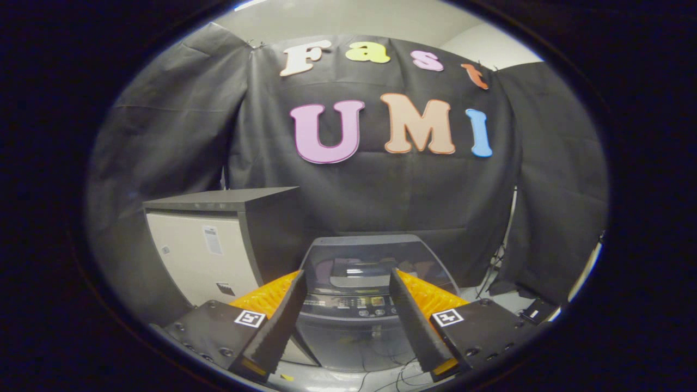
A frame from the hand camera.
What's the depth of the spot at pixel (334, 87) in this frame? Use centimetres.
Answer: It's 58.2cm away.
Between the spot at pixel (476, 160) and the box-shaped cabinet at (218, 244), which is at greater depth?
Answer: The spot at pixel (476, 160) sits farther back.
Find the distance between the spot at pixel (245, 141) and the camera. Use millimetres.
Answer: That's 605mm.
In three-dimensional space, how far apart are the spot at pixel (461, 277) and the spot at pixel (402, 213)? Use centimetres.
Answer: About 59.9cm.
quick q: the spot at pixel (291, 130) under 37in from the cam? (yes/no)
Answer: Yes
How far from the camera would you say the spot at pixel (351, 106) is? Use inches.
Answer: It's 23.6in away.
